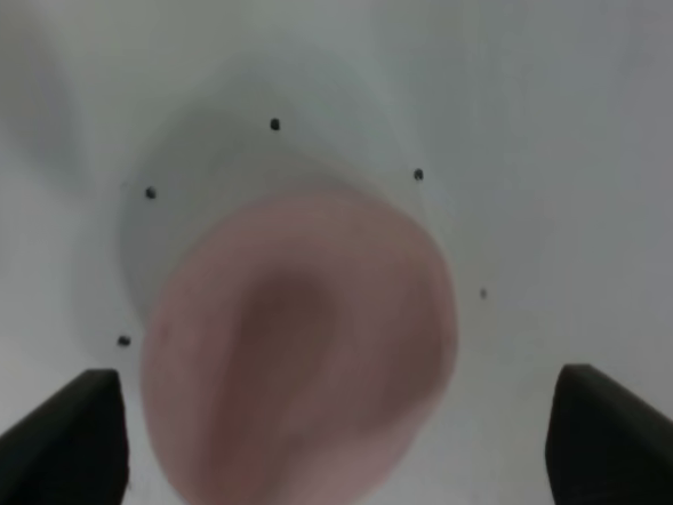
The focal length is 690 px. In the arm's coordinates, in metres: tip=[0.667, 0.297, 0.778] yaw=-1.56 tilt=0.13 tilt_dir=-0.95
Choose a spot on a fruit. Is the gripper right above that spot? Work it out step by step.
Fruit: pixel (297, 353)
Spot straight below the gripper: (313, 314)
Error right in the image: about -0.004 m
Error up in the image: about -0.010 m
Image right, in the arm's axes = (cos(yaw), sin(yaw)) = (cos(-1.56), sin(-1.56)) = (0.011, -1.000)
Image up, in the arm's axes = (-sin(yaw), cos(yaw)) = (1.000, 0.011)
Move = error right * image right + error up * image up = -0.004 * (0.011, -1.000) + (-0.010) * (1.000, 0.011) = (-0.010, 0.004) m
Goal = tip + move = (0.667, 0.297) + (-0.010, 0.004) = (0.657, 0.301) m
Length of the move = sqrt((-0.010)^2 + 0.004^2) = 0.011 m
Lined up (within 0.02 m)? 0.011 < 0.02, so yes
